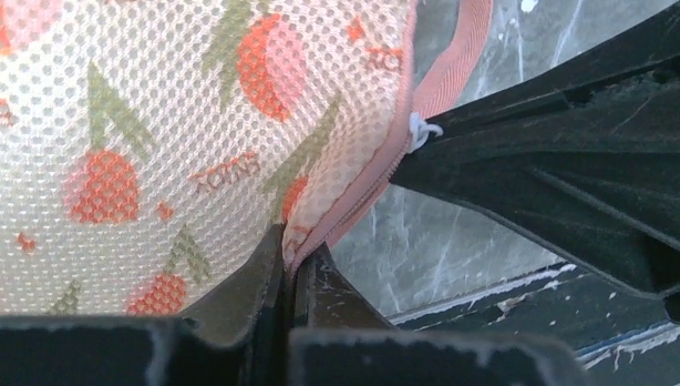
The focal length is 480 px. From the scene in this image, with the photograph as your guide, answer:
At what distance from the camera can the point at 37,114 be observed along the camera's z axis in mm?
115

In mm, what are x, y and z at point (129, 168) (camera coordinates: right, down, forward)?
(-56, -7, 125)

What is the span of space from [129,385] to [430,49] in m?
0.190

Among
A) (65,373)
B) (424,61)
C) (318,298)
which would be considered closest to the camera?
(65,373)

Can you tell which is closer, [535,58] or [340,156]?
[340,156]

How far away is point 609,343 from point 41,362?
32.3 centimetres

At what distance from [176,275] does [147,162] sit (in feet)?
0.119

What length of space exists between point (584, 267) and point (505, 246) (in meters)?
0.113

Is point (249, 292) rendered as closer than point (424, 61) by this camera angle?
Yes

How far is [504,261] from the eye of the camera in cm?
24.7

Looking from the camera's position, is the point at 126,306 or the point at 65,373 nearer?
the point at 65,373

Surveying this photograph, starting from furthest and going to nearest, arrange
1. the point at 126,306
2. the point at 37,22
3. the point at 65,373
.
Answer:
the point at 126,306, the point at 37,22, the point at 65,373

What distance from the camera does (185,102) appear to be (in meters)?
0.126

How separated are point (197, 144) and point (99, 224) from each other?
0.115 ft

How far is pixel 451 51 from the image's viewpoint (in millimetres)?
202

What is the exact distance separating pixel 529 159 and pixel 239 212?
0.080 m

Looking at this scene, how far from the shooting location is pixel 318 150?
0.134 meters

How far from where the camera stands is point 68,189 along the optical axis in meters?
0.122

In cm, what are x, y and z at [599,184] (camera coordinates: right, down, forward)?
(6.3, -0.2, 11.8)

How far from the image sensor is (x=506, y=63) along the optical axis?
0.700 ft

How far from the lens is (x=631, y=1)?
0.225m

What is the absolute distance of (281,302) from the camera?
93 mm

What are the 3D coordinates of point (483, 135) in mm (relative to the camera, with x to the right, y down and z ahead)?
(35, -14, 119)
